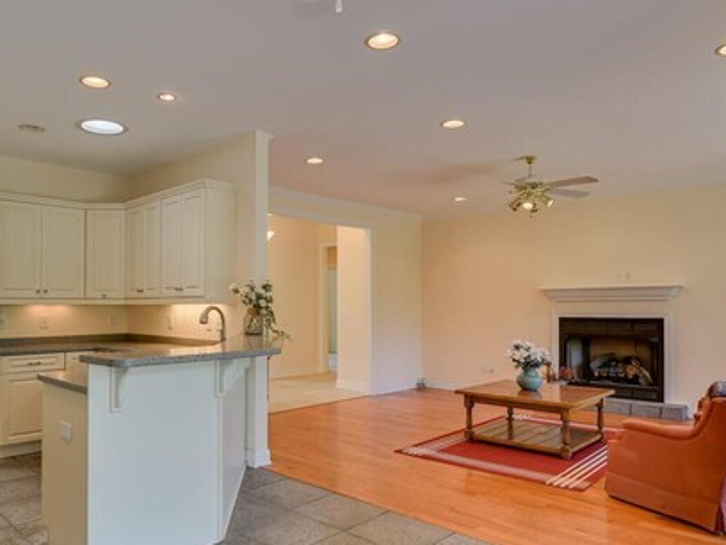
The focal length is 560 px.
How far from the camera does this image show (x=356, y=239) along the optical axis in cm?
844

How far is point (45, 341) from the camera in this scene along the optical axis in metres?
5.07

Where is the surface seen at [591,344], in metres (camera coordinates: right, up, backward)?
(2.96, -0.96, -7.91)

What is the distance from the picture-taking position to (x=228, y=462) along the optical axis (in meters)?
3.25

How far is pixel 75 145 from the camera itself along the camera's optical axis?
4.62m

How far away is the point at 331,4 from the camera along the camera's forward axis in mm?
2606

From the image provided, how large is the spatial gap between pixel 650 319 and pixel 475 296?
7.28 ft

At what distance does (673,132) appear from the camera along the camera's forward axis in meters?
4.89

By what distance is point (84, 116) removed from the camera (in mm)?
3917

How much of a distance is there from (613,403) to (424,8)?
6135 millimetres

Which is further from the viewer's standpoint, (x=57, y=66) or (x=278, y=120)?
(x=278, y=120)

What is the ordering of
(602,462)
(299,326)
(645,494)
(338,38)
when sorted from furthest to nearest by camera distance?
(299,326) > (602,462) > (645,494) > (338,38)

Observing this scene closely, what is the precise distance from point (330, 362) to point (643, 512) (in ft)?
23.8

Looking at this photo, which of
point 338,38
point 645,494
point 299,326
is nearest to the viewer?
point 338,38

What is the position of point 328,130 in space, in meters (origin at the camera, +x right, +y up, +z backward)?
(-0.29, 1.11, -4.47)

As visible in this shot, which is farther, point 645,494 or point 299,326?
point 299,326

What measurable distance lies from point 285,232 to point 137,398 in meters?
7.56

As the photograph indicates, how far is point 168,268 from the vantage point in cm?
481

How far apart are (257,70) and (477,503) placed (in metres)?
3.05

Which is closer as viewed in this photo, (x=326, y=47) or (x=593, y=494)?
(x=326, y=47)

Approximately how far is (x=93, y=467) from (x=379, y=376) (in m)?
6.07

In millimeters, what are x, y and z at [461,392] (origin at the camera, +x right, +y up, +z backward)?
(887, -1119, -5376)

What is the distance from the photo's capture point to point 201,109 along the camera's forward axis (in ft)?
12.6
